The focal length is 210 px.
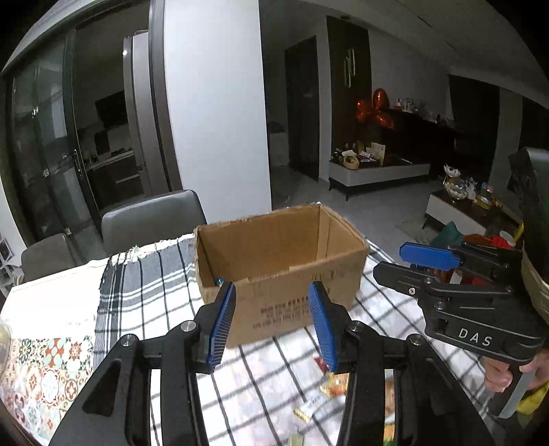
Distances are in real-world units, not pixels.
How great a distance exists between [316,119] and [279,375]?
2.852 meters

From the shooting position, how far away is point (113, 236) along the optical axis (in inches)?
21.63

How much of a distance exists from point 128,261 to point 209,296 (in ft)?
1.442

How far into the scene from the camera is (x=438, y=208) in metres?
1.506

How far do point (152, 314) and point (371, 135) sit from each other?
9.397ft

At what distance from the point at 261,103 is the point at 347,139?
1.579 m

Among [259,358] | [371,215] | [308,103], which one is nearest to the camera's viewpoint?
[259,358]

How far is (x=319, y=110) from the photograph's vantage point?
2350 millimetres

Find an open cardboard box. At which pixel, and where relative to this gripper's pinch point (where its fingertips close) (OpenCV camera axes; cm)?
[275, 254], offset (0.6, 0.6, 28.3)

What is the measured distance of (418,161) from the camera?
260.6 centimetres

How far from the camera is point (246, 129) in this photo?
121.5 cm

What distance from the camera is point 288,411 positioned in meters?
0.215

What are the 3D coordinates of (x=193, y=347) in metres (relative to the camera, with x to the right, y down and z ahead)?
(-0.031, 0.044, 0.070)

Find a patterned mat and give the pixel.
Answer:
(45, 374)

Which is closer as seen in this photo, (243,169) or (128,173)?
(243,169)

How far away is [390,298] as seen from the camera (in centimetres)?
36.5

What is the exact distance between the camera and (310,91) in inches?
93.04

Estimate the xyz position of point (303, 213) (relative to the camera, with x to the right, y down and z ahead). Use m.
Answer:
(0.057, -0.036, 0.382)

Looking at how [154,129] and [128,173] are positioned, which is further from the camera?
[128,173]
